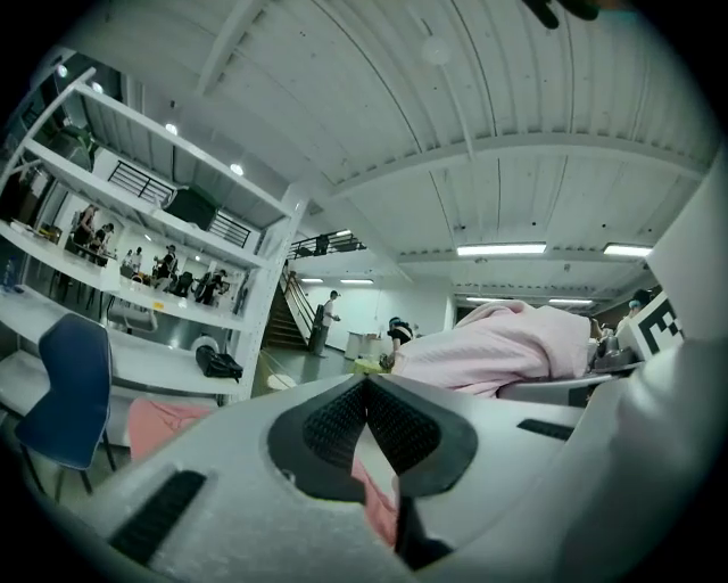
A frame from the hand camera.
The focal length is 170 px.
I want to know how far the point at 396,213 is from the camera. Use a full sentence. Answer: As far as I can tell, the point at 396,213 is 2.33 metres from the camera.
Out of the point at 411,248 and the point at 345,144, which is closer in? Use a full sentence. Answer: Checking the point at 411,248 against the point at 345,144, the one with less depth is the point at 345,144.
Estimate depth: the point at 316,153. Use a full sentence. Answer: The point at 316,153 sits 1.57 metres from the camera.
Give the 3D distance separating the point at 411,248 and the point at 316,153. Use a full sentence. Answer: A straight line from the point at 411,248 to the point at 316,153 would be 2.27 metres long.
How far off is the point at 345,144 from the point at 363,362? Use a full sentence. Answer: Measured point to point, the point at 363,362 and the point at 345,144 are 2.55 metres apart.
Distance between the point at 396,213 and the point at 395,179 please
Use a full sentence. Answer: The distance from the point at 396,213 to the point at 395,179 is 0.80 metres.
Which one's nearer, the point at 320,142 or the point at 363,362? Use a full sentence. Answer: In this photo, of the point at 320,142 and the point at 363,362, the one closer to the camera is the point at 320,142.
